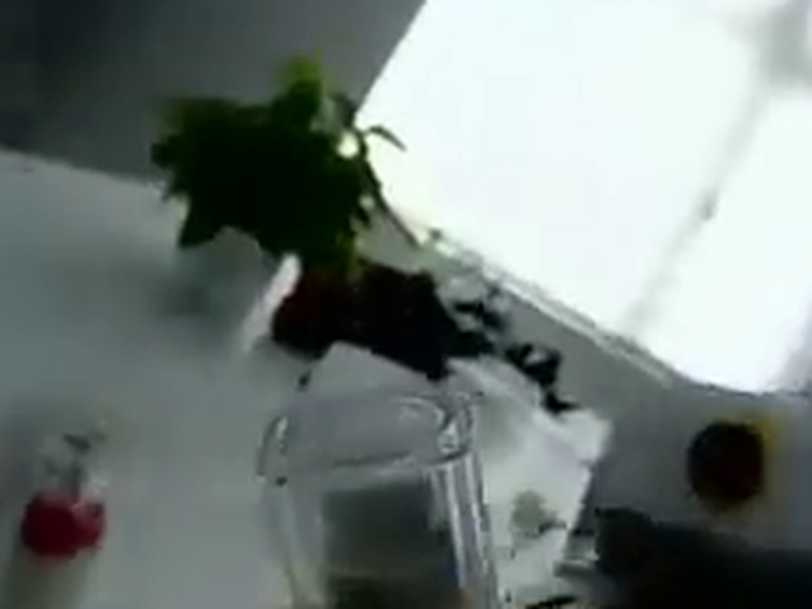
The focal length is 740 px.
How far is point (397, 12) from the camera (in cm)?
241.2
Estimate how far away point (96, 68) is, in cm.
272.8
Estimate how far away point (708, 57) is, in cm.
211.2
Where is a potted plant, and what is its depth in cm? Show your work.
Position in the image: (271, 176)
Edges: (188, 213), (368, 153)
Size in pixels = sqrt((368 - 188)**2 + (213 - 153)**2) = 190 px
Actual size ~ 26.5 cm
Depth = focal length * actual size / size in pixels = 740 * 26.5 / 190 = 103.2 cm
